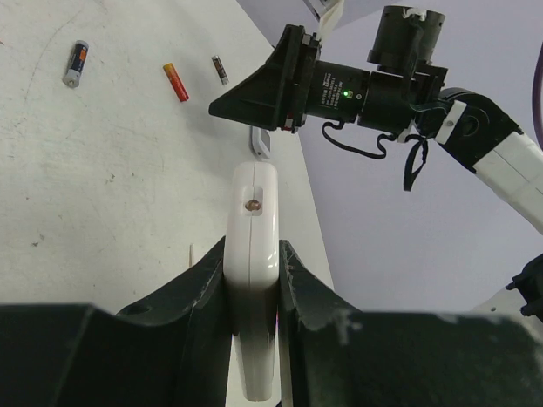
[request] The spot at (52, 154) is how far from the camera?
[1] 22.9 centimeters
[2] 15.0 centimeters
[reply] 1
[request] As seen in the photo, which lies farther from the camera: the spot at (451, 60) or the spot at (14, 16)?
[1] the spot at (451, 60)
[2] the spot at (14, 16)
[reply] 1
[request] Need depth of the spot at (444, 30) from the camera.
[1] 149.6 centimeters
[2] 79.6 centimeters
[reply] 2
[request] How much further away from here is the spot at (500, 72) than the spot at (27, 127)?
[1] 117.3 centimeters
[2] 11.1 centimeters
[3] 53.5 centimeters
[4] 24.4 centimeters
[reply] 3
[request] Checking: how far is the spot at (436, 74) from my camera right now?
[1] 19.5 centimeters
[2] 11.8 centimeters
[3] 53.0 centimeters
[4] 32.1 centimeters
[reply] 4
